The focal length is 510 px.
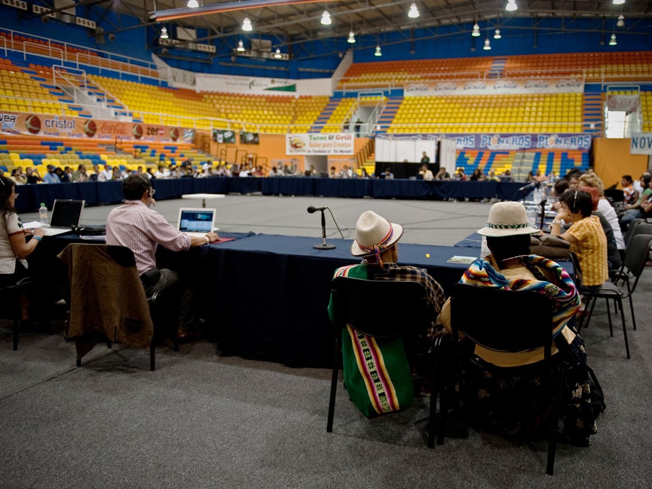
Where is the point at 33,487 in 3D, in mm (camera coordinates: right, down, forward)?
(-1270, 1054, 2188)

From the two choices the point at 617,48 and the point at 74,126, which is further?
the point at 617,48

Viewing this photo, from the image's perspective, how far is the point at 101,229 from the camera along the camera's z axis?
4592 millimetres

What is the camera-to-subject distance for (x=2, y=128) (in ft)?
48.9

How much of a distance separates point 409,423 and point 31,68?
21396mm

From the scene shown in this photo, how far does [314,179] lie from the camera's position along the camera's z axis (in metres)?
16.2

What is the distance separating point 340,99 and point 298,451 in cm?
2614

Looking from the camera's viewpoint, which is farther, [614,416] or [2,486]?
[614,416]

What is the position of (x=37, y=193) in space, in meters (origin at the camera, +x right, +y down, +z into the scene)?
(-6.18, -1.08, 10.79)

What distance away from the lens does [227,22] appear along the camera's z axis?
25568 millimetres

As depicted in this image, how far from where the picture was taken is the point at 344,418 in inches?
110

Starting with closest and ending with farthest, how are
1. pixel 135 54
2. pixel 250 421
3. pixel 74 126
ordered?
pixel 250 421 → pixel 74 126 → pixel 135 54

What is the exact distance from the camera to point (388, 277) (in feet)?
8.51

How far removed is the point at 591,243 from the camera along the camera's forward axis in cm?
379

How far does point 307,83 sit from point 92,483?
2782 cm

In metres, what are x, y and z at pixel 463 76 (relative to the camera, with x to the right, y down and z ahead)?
(6.91, -8.43, 25.54)

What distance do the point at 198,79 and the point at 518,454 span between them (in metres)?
27.1

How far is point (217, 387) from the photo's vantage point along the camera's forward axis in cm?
318

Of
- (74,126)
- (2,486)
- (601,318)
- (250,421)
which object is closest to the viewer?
(2,486)

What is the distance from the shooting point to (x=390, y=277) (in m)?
2.59

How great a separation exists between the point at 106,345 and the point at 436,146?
1492 centimetres

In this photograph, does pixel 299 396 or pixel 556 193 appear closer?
pixel 299 396

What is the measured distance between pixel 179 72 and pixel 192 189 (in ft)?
41.1
